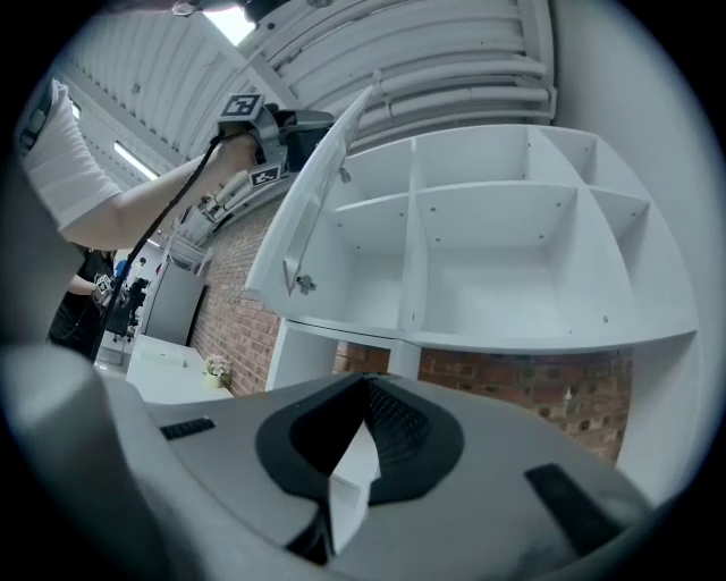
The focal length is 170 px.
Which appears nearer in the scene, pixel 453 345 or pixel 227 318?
pixel 453 345

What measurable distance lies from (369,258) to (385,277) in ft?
0.367

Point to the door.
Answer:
(321, 196)

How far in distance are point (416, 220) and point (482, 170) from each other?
0.463m

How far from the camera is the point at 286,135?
0.212 meters

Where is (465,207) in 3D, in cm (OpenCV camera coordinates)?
(24.5, -19.5, 35.6)

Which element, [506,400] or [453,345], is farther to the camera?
[506,400]

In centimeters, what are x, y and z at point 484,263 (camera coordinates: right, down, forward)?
(37.3, -7.4, 46.2)

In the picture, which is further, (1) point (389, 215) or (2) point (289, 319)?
(1) point (389, 215)

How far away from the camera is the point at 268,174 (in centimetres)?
21.9

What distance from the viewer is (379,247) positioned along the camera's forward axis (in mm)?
607

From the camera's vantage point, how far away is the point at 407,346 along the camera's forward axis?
0.288m

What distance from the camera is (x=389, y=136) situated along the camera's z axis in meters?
0.942

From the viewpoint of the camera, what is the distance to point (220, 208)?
1899 mm

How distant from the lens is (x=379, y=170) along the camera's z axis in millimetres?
615

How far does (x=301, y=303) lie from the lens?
43.0cm

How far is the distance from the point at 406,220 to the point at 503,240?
11.90 inches

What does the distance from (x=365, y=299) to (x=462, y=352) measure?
35.6 cm
